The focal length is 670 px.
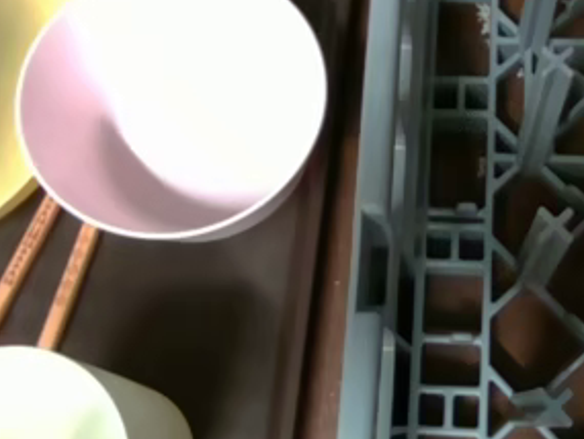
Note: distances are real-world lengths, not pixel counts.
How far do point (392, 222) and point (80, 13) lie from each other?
16.5 cm

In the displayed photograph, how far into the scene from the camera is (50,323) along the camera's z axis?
0.304 meters

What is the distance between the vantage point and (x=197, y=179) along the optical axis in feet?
1.020

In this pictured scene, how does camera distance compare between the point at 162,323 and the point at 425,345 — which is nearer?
the point at 425,345

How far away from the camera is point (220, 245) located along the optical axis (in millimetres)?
304

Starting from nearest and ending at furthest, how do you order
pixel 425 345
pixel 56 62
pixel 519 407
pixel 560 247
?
pixel 560 247 < pixel 519 407 < pixel 425 345 < pixel 56 62

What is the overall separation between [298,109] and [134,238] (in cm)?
9.3

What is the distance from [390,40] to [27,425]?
16.2cm

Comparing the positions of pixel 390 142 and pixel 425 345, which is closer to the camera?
pixel 390 142

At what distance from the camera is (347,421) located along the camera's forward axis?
0.176 m

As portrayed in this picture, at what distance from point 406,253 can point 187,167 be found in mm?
121

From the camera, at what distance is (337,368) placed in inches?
10.85

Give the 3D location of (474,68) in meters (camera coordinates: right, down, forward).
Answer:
(0.083, -0.068, 0.296)

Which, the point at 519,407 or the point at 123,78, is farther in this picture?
the point at 123,78

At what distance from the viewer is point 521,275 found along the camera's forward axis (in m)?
0.240

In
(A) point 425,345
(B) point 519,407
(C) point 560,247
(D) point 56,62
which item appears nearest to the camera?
(C) point 560,247

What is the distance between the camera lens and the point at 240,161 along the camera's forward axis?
31.0cm

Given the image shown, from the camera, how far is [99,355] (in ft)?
0.986

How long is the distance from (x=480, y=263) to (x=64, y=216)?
18.7 centimetres

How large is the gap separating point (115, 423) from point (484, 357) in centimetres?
13.5

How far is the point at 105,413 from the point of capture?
208 mm

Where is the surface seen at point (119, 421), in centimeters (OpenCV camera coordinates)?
(-5.0, 6.0, 20.6)

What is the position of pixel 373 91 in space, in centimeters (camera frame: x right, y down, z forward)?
(2.6, -3.9, 20.4)
